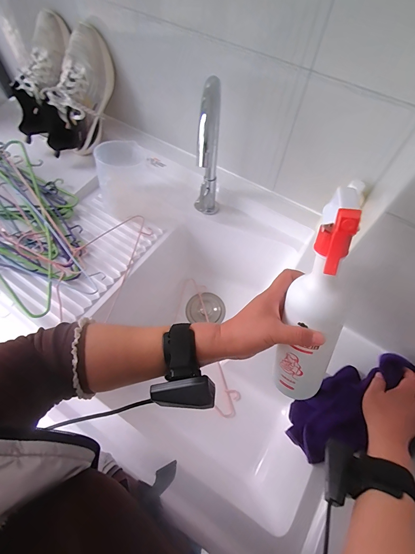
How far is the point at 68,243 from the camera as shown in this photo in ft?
2.050

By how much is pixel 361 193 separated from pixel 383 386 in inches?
13.24

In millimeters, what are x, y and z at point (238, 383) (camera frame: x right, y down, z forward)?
(78, 264, 705)

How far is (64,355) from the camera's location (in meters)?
0.315

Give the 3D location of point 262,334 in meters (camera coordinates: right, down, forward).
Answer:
(0.057, 0.060, 0.295)

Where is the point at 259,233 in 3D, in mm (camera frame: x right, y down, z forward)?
(133, -111, 723)

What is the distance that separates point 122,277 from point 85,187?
28.9cm

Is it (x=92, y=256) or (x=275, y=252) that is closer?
(x=92, y=256)

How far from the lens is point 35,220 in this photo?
658mm

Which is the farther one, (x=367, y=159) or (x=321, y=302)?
(x=367, y=159)

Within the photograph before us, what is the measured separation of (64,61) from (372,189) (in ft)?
2.410

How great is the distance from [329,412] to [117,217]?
0.576m

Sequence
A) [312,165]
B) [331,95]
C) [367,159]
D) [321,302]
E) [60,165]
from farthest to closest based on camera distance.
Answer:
[60,165], [312,165], [367,159], [331,95], [321,302]

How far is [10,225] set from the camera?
2.370 feet

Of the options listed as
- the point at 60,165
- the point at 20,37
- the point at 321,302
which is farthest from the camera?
the point at 20,37

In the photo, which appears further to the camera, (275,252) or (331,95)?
(275,252)

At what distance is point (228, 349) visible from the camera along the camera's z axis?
12.14 inches

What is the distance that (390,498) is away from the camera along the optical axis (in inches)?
12.38

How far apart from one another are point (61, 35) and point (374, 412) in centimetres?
99.0

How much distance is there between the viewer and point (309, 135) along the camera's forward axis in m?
0.545

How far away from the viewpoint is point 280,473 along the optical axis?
0.599m

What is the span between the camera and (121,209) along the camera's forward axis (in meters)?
0.650

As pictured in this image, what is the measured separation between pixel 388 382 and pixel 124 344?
39.4 cm
